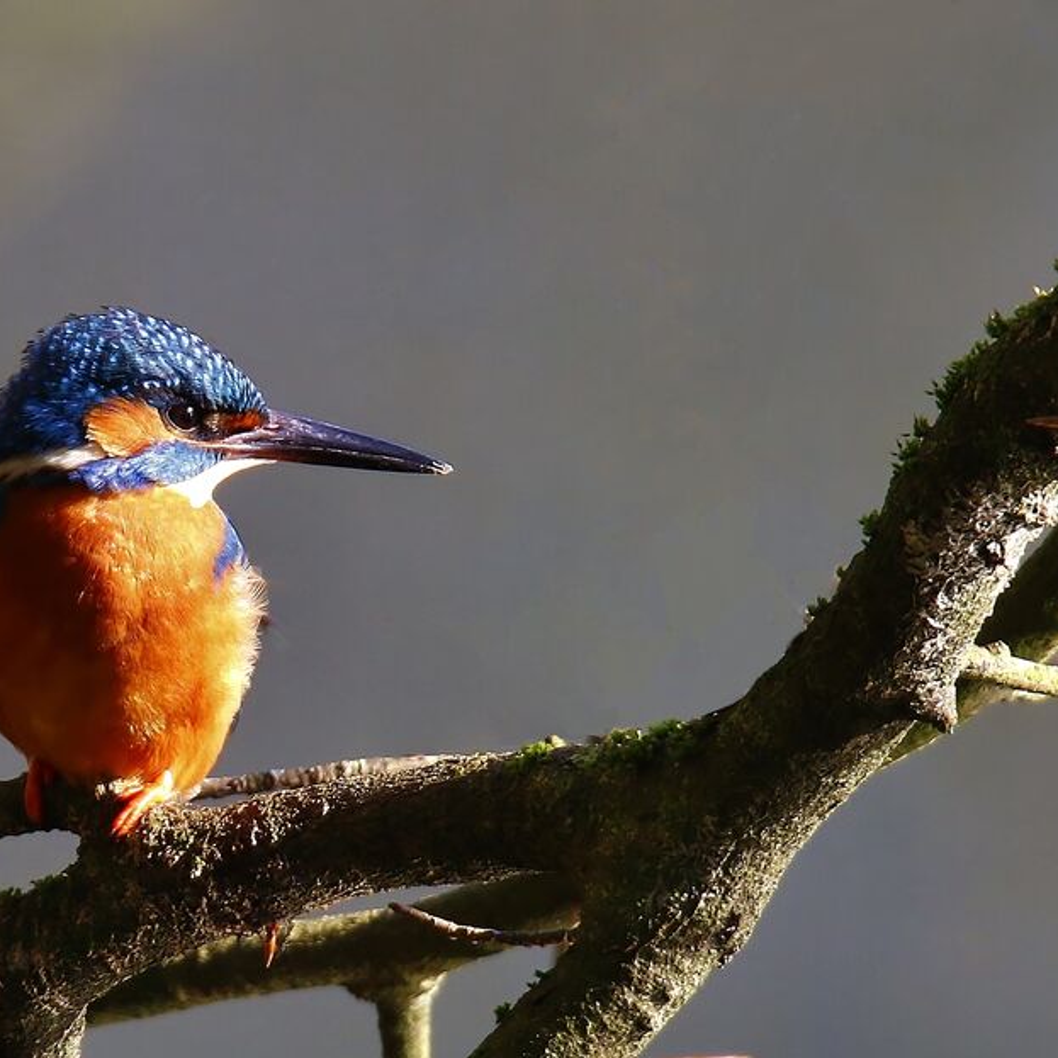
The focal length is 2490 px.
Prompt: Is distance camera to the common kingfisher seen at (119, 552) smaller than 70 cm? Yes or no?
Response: yes

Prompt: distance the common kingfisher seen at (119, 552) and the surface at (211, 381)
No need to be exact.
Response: Approximately 5 cm.

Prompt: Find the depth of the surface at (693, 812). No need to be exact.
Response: The depth is 33 cm.

